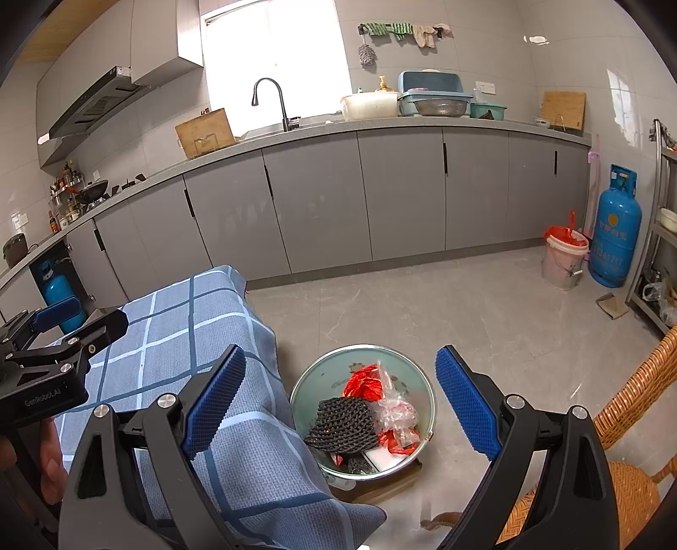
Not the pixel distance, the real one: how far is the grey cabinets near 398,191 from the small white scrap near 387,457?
Best guess: 110.7 cm.
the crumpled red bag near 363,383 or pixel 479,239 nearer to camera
The crumpled red bag near 363,383 is closer.
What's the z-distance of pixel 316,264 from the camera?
I'd say 135.6 cm.
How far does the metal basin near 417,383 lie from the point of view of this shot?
It's roughly 38.2 cm from the lens.
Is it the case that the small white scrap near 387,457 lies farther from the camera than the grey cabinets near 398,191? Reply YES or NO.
NO
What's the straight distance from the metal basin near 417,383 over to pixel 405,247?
Close to 102.6 cm.
